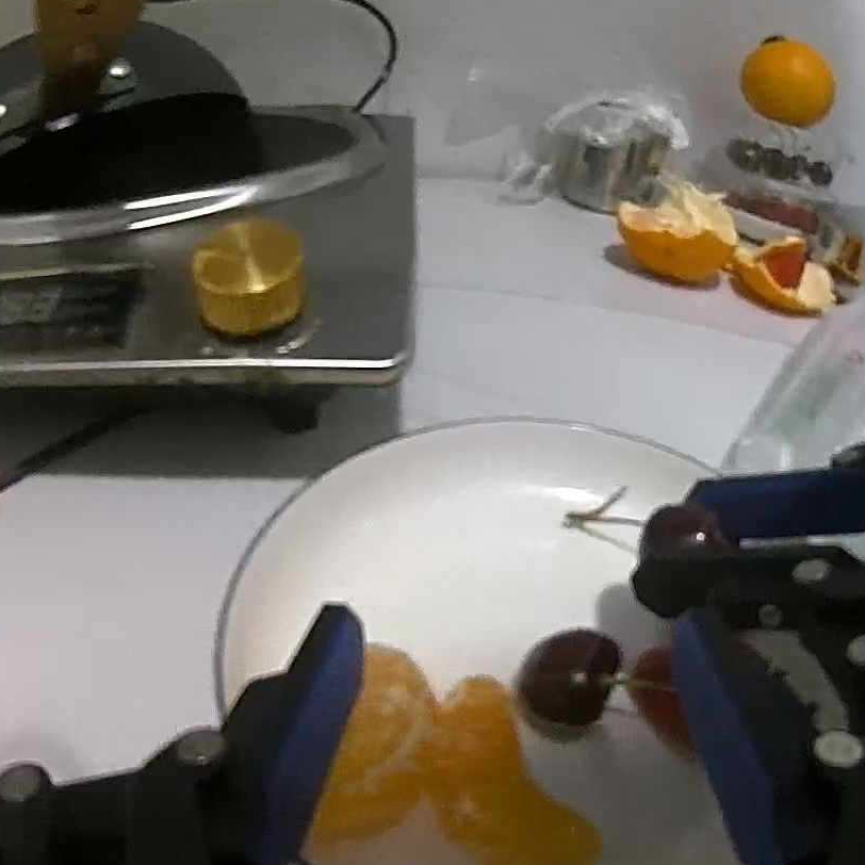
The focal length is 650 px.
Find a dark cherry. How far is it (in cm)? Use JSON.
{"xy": [569, 682], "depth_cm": 15.8}
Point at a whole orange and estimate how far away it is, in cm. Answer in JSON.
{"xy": [787, 82], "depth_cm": 49.5}
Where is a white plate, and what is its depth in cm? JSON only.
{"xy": [412, 537], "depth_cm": 21.3}
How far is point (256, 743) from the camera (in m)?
0.08
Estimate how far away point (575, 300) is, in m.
0.42
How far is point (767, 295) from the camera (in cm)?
45.7
